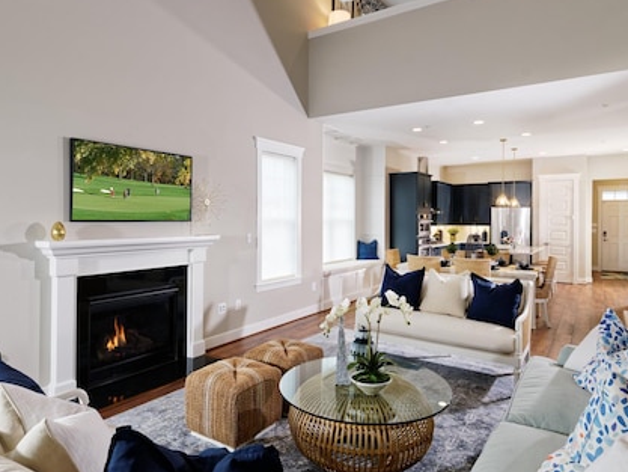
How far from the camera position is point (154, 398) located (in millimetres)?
3670

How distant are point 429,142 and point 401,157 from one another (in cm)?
118

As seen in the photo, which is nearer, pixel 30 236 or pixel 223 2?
pixel 30 236

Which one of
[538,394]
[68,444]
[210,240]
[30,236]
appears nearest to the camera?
[68,444]

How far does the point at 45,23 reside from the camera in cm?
339

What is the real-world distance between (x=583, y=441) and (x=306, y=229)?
495 centimetres

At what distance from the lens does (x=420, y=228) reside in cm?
864

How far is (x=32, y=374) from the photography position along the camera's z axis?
3.43 metres

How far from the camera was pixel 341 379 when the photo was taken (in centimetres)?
265

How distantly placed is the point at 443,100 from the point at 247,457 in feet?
15.9

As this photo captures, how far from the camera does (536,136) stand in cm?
709

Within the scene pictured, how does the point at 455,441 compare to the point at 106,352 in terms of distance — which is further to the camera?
the point at 106,352

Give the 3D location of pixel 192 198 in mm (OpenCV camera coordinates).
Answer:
(-1259, -398, 4588)

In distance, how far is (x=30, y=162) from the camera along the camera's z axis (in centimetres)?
335

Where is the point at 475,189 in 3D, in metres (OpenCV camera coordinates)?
(3.99, -1.16, 10.58)

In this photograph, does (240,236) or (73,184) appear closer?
(73,184)

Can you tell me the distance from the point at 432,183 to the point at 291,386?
7670 mm

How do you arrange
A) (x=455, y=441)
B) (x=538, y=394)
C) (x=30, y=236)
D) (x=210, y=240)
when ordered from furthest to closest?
(x=210, y=240) > (x=30, y=236) > (x=455, y=441) > (x=538, y=394)

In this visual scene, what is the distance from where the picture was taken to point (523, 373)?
2819mm

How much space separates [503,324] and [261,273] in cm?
294

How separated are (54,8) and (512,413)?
422 centimetres

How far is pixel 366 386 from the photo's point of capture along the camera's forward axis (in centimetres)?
249

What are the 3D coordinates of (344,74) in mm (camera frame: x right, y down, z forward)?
(412, -2162, 5762)
